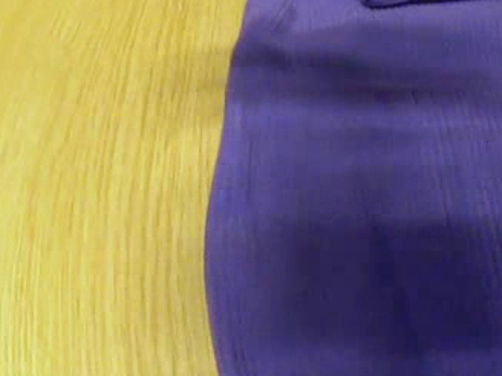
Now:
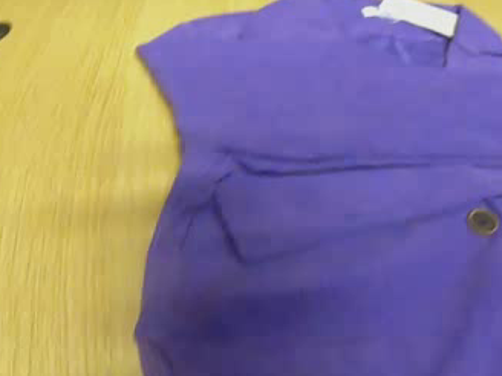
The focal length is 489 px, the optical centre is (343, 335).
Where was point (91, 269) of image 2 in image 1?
[170, 30]
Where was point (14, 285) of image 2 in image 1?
[72, 60]
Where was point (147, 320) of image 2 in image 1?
[238, 58]
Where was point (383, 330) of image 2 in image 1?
out of view
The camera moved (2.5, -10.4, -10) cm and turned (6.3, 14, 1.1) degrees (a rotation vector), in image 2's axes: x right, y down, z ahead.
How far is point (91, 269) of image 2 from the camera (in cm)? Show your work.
Same point in image 1: (170, 30)
Lens distortion: too large to triangulate
Depth by eye ≈ 28.1 cm
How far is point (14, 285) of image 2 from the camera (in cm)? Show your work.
Same point in image 1: (72, 60)
Lens distortion: too large to triangulate
Depth by eye ≈ 26.6 cm
